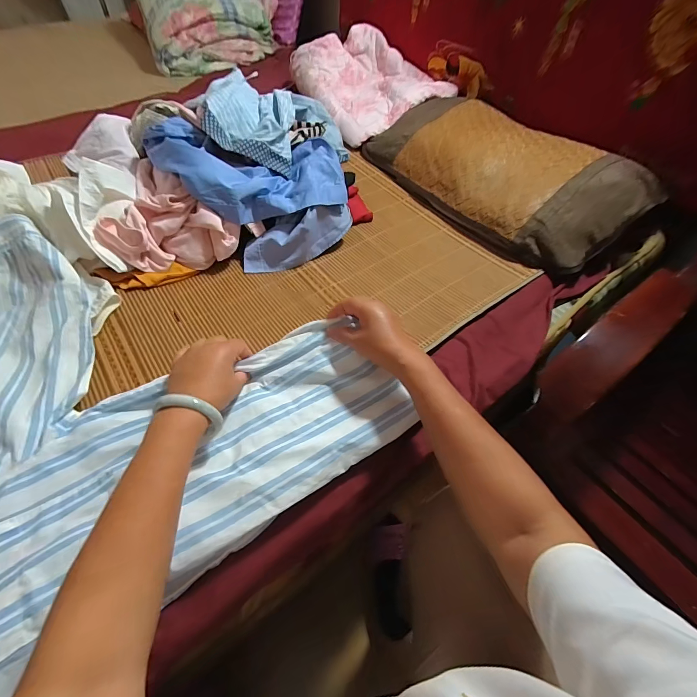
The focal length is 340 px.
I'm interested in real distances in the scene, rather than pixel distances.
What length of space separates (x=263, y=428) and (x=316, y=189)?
0.454 m

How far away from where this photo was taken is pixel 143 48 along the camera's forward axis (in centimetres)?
122.3

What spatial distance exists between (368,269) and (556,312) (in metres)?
0.361

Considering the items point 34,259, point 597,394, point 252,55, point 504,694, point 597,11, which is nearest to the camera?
point 504,694

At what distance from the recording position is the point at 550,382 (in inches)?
18.69

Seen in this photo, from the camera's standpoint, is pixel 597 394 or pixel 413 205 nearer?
pixel 597 394

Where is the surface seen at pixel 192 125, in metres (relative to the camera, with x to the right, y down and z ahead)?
(-0.311, -0.445, 0.676)

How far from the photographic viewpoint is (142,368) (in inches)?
19.99

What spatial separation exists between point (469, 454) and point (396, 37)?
123.7cm

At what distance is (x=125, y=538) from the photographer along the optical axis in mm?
276

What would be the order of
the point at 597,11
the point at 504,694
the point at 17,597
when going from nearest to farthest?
the point at 504,694 < the point at 17,597 < the point at 597,11

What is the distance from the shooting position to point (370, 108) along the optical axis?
954mm

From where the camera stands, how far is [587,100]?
2.495ft

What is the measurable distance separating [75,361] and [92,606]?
0.356m

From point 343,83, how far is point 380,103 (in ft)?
0.627

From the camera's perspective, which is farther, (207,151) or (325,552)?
(207,151)

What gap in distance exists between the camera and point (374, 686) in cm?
63.9

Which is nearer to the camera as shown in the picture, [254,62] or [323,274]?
[323,274]

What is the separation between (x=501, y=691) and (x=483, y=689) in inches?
0.56

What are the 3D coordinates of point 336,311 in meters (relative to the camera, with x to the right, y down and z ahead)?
(-0.016, -0.052, 0.479)

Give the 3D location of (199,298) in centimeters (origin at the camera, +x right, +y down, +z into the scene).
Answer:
(-26.3, -8.9, 59.9)

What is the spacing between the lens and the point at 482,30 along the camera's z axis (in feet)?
2.833

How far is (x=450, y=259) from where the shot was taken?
68.6 cm
